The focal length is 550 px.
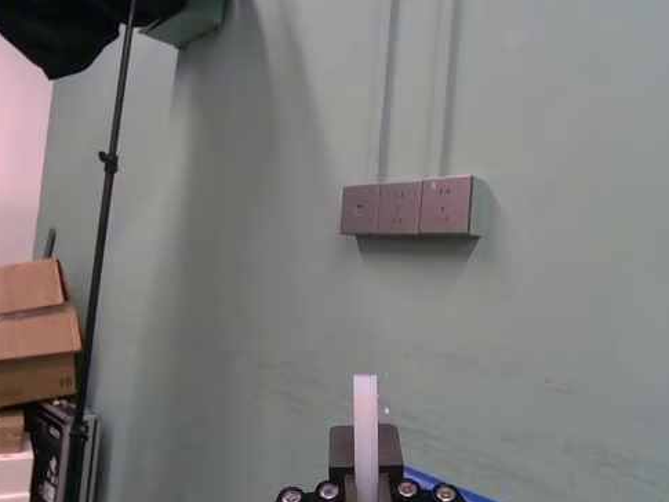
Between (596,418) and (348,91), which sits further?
(348,91)

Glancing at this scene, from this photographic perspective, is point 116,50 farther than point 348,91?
Yes

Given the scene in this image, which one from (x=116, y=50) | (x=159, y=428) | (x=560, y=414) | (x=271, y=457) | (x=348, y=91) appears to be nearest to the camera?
(x=560, y=414)

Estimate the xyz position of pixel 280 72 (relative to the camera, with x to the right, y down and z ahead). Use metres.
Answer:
(-0.118, -0.392, 1.186)

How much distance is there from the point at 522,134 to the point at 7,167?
2279 millimetres

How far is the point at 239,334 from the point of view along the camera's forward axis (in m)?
1.212

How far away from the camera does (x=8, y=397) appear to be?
1.646 metres

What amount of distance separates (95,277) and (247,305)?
326 mm

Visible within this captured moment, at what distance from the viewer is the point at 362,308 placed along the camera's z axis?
3.143 feet

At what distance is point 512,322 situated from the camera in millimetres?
758

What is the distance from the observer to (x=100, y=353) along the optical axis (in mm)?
1758

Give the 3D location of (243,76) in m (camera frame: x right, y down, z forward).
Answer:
(-0.217, -0.417, 1.290)

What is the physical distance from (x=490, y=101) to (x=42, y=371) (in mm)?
1570

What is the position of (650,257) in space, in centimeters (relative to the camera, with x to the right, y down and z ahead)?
(37.3, 0.7, 64.0)

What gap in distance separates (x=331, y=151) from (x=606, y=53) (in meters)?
0.504

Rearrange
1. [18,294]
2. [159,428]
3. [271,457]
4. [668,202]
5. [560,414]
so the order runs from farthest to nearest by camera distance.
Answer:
[18,294] > [159,428] > [271,457] > [560,414] > [668,202]

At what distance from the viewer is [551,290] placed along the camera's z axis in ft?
2.368

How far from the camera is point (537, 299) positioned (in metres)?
0.735

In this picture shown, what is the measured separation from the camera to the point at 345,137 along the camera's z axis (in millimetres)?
1022

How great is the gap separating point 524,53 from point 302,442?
0.776m

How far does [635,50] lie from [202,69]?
1.080 metres

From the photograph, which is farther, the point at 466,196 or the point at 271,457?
the point at 271,457

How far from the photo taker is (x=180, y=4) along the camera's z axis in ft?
4.006
